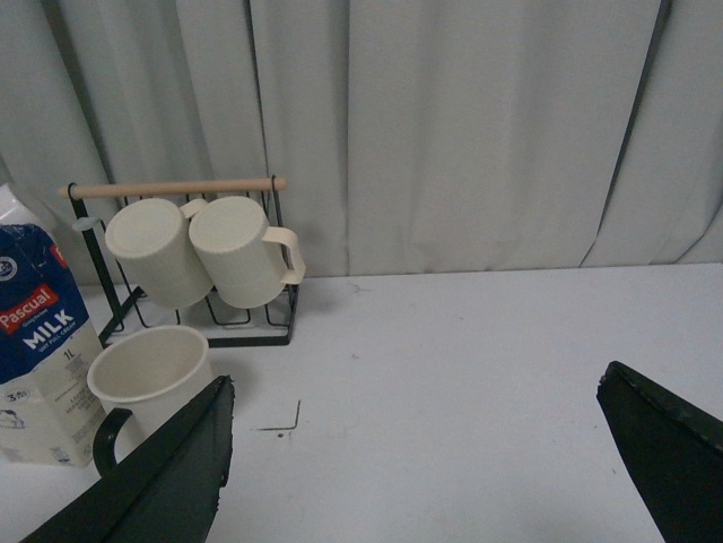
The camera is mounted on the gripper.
- Please give the horizontal and the vertical move that line up the jaws with the cup. Give it in meters. Positive means right and down.
= [-0.207, +0.219]
- how far ahead along the gripper direction is the milk
Give it in meters.
= 0.188
- how far till the fingertips are even with the cup
Give it in meters.
= 0.233
- In which direction and by how much should the end effector translate sideways to align with the milk in meters? Use signs: + is right.
= -0.249
